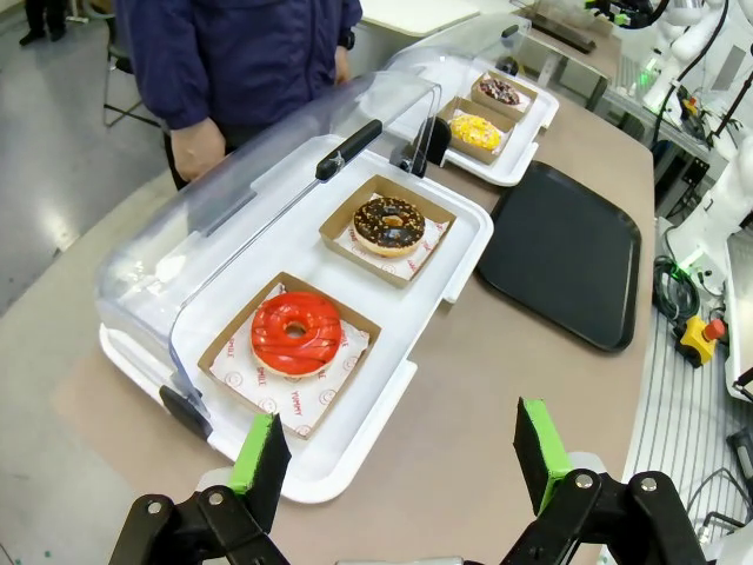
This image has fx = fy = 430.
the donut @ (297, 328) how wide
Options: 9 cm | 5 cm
9 cm
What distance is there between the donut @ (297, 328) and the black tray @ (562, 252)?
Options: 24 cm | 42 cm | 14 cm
42 cm
